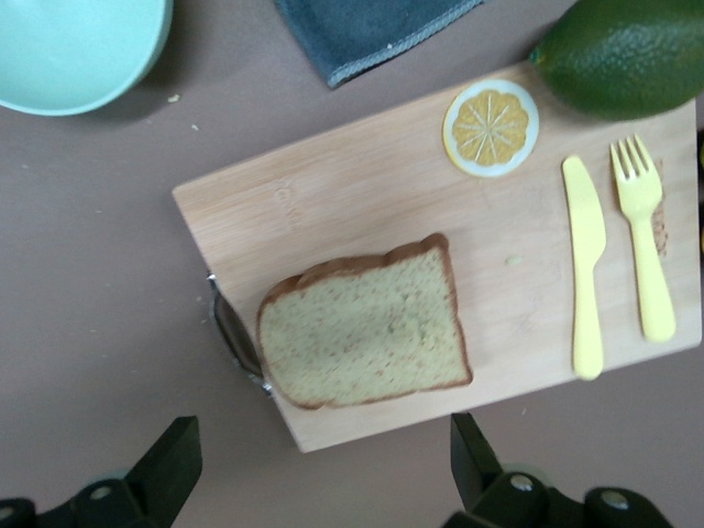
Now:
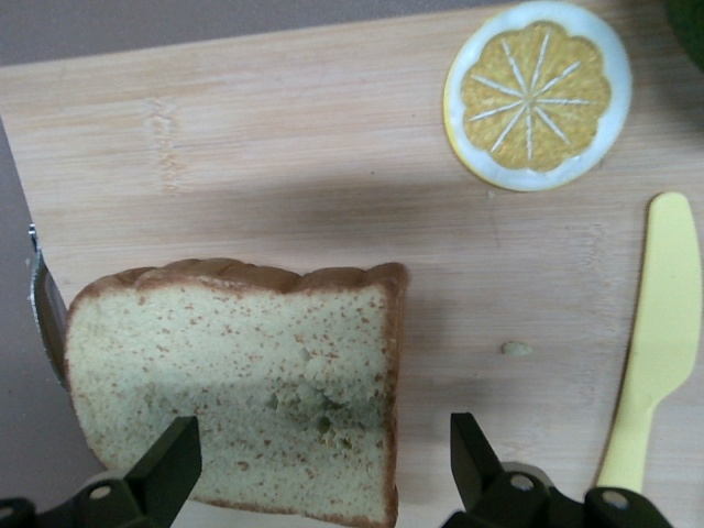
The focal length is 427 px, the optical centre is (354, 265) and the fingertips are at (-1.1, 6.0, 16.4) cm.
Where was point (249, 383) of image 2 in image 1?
[374, 323]
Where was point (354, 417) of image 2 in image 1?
[437, 323]
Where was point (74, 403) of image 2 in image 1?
[270, 370]
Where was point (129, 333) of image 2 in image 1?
[297, 317]
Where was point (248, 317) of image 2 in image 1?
[366, 286]
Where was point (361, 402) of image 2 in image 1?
[439, 314]
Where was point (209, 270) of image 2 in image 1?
[337, 266]
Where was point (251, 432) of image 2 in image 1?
[380, 352]
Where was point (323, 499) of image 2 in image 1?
[429, 378]
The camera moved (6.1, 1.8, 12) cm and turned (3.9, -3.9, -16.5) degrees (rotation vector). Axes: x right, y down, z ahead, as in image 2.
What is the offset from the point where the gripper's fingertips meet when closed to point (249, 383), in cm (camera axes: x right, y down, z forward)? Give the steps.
In image 1: (374, 323)
Lens distortion: small
With the camera's turn undone = (374, 323) rotated by (-3.9, 3.9, 16.5) degrees = (381, 360)
Shift in x = 381 - 249 = 132 px
Pixels from centre = 381 - 354 = 27 px
Depth = (focal length · move right - pixels from centre · move ahead) / shift = (427 · 6.1 - 27 · 12) / 132 = (2604.7 - 324) / 132 = 2280.7 / 132 = 17.3 cm
Right of the camera = (x - centre x) · depth / focal length = (249 - 354) · 17.3 / 427 = -4.3 cm
Down from the camera = (y - centre y) · depth / focal length = (383 - 265) · 17.3 / 427 = 4.8 cm
Offset = (right, down, depth) - fingertips = (-4.3, 4.8, 17.3) - (-1.1, 6.0, 16.4) = (-3.2, -1.2, 0.9) cm
Between the fingers? maybe
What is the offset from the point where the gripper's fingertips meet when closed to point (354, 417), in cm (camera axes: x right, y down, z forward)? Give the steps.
In image 1: (437, 323)
Lens distortion: small
With the camera's turn undone = (437, 323) rotated by (-3.9, 3.9, 16.5) degrees = (444, 380)
Shift in x = 444 - 354 = 90 px
Pixels from centre = 444 - 354 = 90 px
Depth = (focal length · move right - pixels from centre · move ahead) / shift = (427 · 6.1 - 90 · 12) / 90 = (2604.7 - 1080) / 90 = 1524.7 / 90 = 16.9 cm
Right of the camera = (x - centre x) · depth / focal length = (354 - 354) · 16.9 / 427 = 0.0 cm
Down from the camera = (y - centre y) · depth / focal length = (417 - 265) · 16.9 / 427 = 6.0 cm
Offset = (right, down, depth) - fingertips = (0.0, 6.0, 16.9) - (-1.1, 6.0, 16.4) = (1.1, 0.0, 0.5) cm
Between the fingers? maybe
